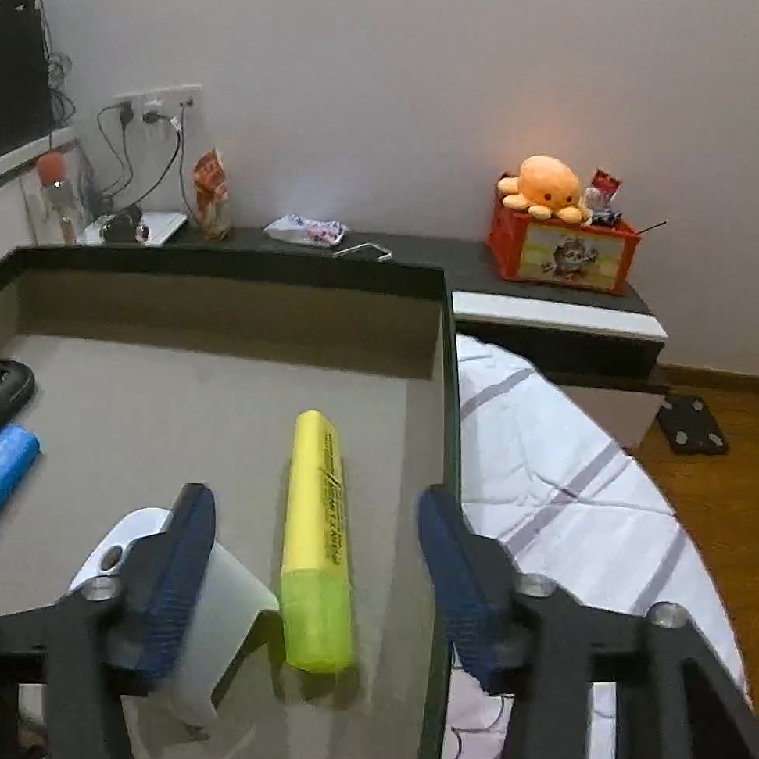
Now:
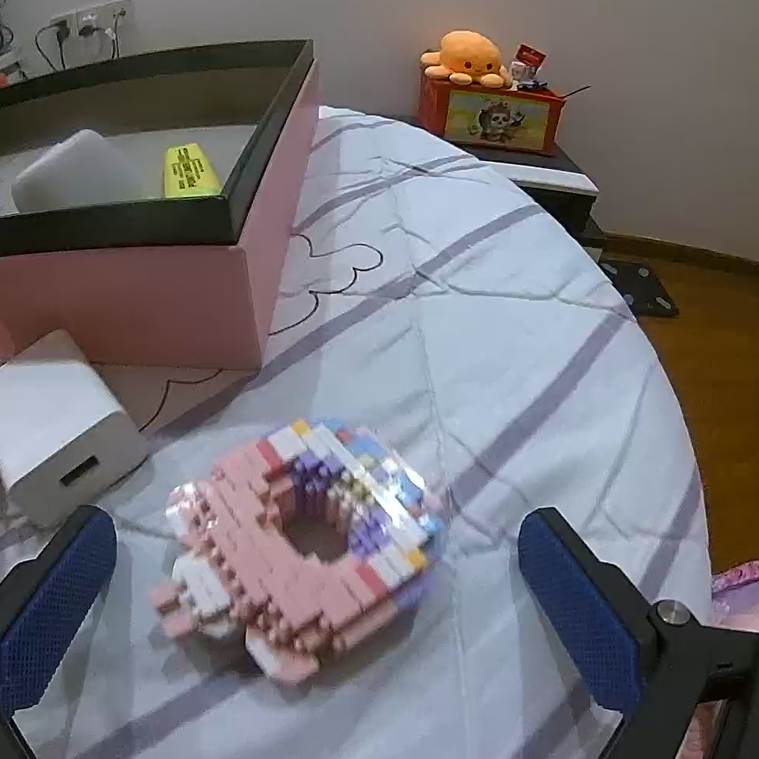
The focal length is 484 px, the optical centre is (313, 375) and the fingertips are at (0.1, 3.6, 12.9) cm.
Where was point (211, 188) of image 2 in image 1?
[372, 575]
